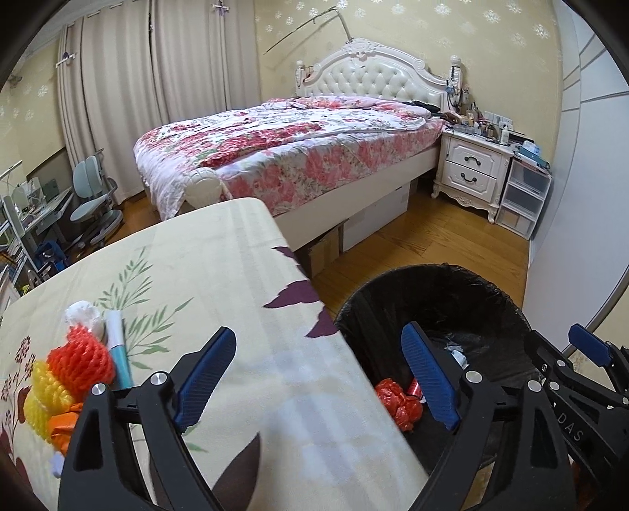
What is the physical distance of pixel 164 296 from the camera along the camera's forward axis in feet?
0.667

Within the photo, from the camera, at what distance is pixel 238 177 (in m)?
0.573

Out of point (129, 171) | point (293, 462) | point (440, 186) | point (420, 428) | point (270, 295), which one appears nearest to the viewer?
point (293, 462)

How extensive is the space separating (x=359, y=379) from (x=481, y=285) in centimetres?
24.8

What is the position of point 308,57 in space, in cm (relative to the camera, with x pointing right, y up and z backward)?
(-8.9, 244.0, -208.0)

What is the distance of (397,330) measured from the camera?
32.7 centimetres

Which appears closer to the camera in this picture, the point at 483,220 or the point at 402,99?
the point at 483,220

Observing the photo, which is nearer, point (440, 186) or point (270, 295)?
point (270, 295)

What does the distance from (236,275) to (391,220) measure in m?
1.358

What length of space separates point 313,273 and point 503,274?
1.049 meters

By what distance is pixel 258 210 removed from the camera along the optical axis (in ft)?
1.065

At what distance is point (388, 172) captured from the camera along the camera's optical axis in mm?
1097

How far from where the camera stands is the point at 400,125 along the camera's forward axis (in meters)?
1.058

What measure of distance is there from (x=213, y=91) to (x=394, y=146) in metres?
2.463

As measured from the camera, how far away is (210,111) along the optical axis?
226.6cm

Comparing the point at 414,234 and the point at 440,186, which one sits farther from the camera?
the point at 440,186

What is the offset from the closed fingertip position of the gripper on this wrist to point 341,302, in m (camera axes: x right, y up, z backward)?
(0.105, -0.126, -0.865)

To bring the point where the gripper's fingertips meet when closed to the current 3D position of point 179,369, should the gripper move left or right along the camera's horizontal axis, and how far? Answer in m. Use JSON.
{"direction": "left", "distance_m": 0.052}

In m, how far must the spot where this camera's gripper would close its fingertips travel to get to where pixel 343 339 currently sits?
0.055

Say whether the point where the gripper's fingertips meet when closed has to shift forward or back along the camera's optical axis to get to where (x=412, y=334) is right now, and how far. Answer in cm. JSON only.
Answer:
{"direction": "back", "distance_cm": 2.9}

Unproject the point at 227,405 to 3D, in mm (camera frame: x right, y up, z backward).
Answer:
(-58, -93, -131)

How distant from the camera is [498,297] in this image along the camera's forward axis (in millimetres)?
264

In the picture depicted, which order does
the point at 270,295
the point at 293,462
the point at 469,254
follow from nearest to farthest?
the point at 293,462, the point at 270,295, the point at 469,254

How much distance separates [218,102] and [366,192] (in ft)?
8.182

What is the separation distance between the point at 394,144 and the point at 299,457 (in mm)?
1195

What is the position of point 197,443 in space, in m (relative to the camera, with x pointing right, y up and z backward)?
(-0.075, -0.114, -0.107)

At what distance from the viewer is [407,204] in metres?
1.492
